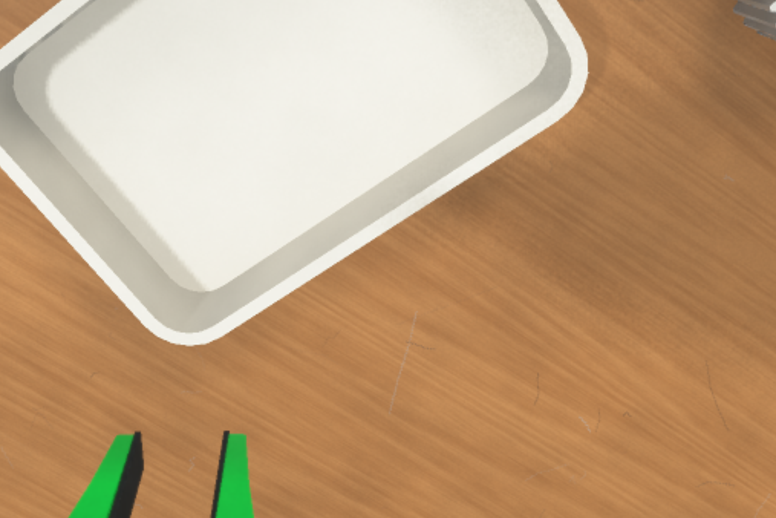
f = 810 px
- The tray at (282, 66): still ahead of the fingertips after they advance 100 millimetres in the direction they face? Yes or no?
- yes
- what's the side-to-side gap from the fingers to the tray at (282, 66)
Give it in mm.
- 9 millimetres right
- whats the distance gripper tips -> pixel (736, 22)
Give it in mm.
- 189 millimetres
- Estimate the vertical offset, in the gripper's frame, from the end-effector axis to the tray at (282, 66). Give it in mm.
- 20 millimetres up
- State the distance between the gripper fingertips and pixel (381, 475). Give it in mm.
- 185 millimetres
